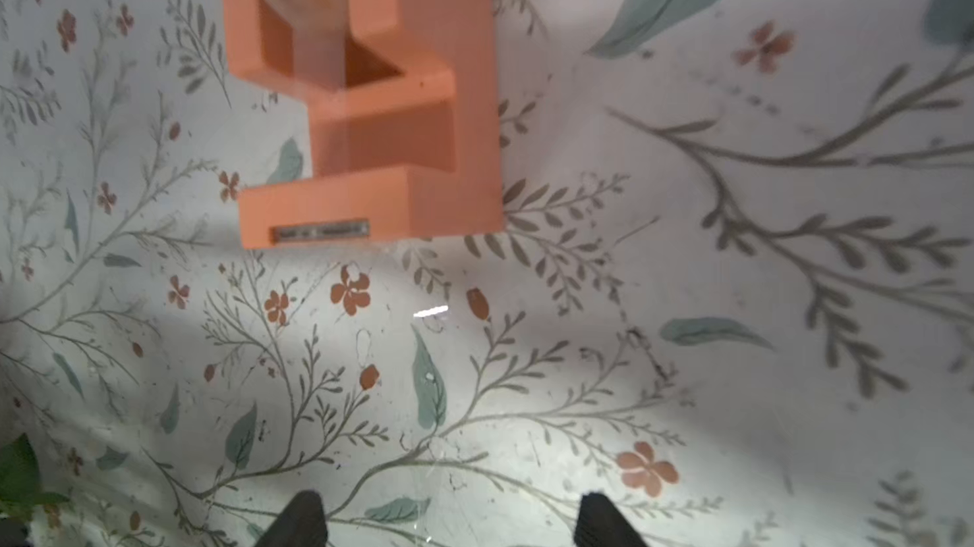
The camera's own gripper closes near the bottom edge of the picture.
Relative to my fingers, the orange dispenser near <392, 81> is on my left.
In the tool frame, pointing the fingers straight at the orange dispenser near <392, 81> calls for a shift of 1.5 cm left and 7.8 cm up.
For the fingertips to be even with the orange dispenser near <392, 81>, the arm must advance 5.1 cm.
